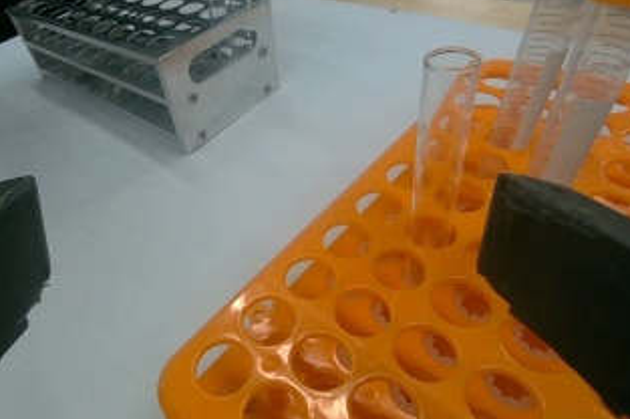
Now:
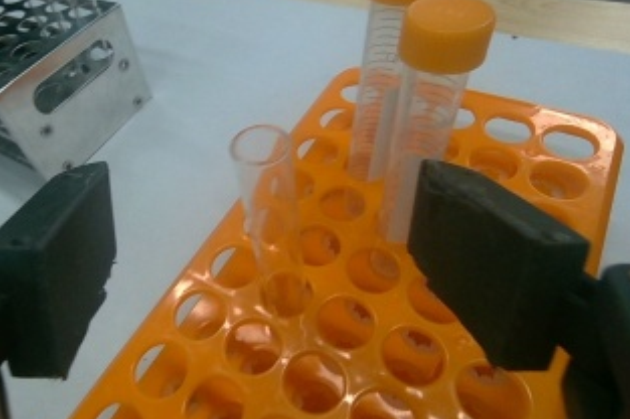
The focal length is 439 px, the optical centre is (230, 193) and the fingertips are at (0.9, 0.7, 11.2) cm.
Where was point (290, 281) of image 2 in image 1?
[434, 226]
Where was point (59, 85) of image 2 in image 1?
[207, 62]
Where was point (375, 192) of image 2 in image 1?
[519, 159]
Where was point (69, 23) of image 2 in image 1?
[223, 9]
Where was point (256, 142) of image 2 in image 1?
[453, 58]
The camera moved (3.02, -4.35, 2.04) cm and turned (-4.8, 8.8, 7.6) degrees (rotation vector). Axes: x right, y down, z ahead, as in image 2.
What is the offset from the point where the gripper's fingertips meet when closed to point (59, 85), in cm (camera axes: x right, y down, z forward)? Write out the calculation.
Same point in image 1: (207, 62)
Lens distortion: small
Without the rotation = (207, 62) rotated by (4.8, -8.8, -7.6) degrees = (116, 26)
Disparity in y = 26 - 85 = -59 px
Pixels from centre = 26 - 193 = -167 px
Depth = (focal length × move down - pixels from centre × move ahead) / disparity = (439 × (-4.35) - (-167) × 2.04) / (-59) = (-1909.65 - (-340.68)) / (-59) = -1568.97 / (-59) = 26.6 cm
Right of the camera = (x - centre x) × depth / focal length = (59 - 230) × 26.6 / 439 = -10.4 cm
Down from the camera = (y - centre y) × depth / focal length = (85 - 193) × 26.6 / 439 = -6.5 cm
Offset = (right, down, depth) - fingertips = (-10.4, -6.5, 26.6) - (0.9, 0.7, 11.2) = (-11.3, -7.2, 15.4) cm
Is that point where the fingertips would close? no
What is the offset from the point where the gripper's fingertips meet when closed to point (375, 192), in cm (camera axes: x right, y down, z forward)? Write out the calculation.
Same point in image 1: (519, 159)
Lens distortion: small
Without the rotation = (519, 159) rotated by (4.8, -8.8, -7.6) degrees = (425, 95)
Disparity in y = 95 - 192 = -97 px
Pixels from centre = 95 - 193 = -98 px
Depth = (focal length × move down - pixels from centre × move ahead) / disparity = (439 × (-4.35) - (-98) × 2.04) / (-97) = (-1909.65 - (-199.92)) / (-97) = -1709.73 / (-97) = 17.6 cm
Right of the camera = (x - centre x) × depth / focal length = (375 - 230) × 17.6 / 439 = 5.8 cm
Down from the camera = (y - centre y) × depth / focal length = (192 - 193) × 17.6 / 439 = 0.0 cm
Offset = (right, down, depth) - fingertips = (5.8, 0.0, 17.6) - (0.9, 0.7, 11.2) = (4.9, -0.7, 6.4) cm
Is that point where the fingertips would close? no
